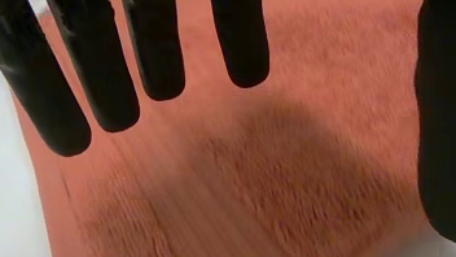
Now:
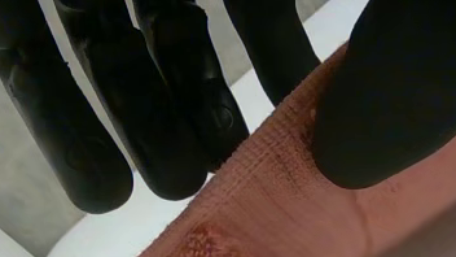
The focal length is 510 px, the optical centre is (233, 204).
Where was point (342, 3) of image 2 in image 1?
out of view
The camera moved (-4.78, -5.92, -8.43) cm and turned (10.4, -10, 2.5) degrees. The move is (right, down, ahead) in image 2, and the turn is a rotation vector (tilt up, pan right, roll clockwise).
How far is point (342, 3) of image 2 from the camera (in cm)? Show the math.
Match in image 1: out of view, so can't triangulate
Depth ≈ 74.2 cm
